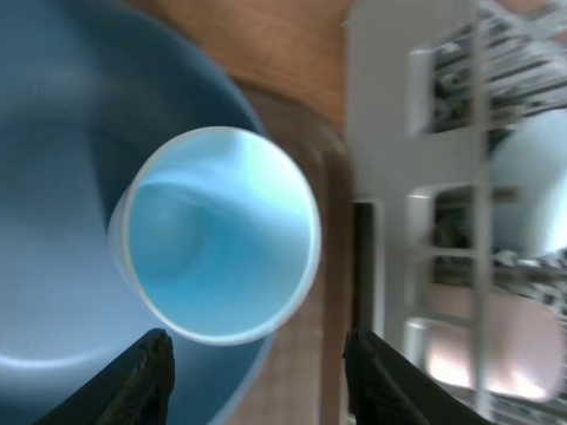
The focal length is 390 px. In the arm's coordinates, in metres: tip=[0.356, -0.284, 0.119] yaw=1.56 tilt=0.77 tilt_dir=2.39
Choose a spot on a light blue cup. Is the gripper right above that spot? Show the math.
Light blue cup: pixel (214, 228)
Spot straight below the gripper: (181, 318)
Gap right in the image: about 0.048 m
Gap up in the image: about 0.035 m
Image right, in the arm's axes = (cos(yaw), sin(yaw)) = (cos(1.56), sin(1.56)) = (0.011, 1.000)
Image up, in the arm's axes = (-sin(yaw), cos(yaw)) = (-1.000, 0.011)
Move = gap right * image right + gap up * image up = 0.048 * (0.011, 1.000) + 0.035 * (-1.000, 0.011) = (-0.034, 0.048) m
Goal = tip + move = (0.356, -0.284) + (-0.034, 0.048) = (0.322, -0.236) m
Distance to move = sqrt((-0.034)^2 + 0.048^2) = 0.059 m
Lined up (within 0.02 m)? 0.059 >= 0.02, so no
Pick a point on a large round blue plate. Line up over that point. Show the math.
Large round blue plate: pixel (36, 90)
Spot straight below the gripper: (181, 318)
Gap right in the image: about -0.044 m
Gap up in the image: about 0.099 m
Image right, in the arm's axes = (cos(yaw), sin(yaw)) = (cos(1.56), sin(1.56)) = (0.011, 1.000)
Image up, in the arm's axes = (-sin(yaw), cos(yaw)) = (-1.000, 0.011)
Move = gap right * image right + gap up * image up = -0.044 * (0.011, 1.000) + 0.099 * (-1.000, 0.011) = (-0.099, -0.043) m
Goal = tip + move = (0.356, -0.284) + (-0.099, -0.043) = (0.257, -0.327) m
Distance to move = sqrt((-0.099)^2 + (-0.043)^2) = 0.108 m
Already lined up (within 0.02 m)? 0.108 >= 0.02, so no
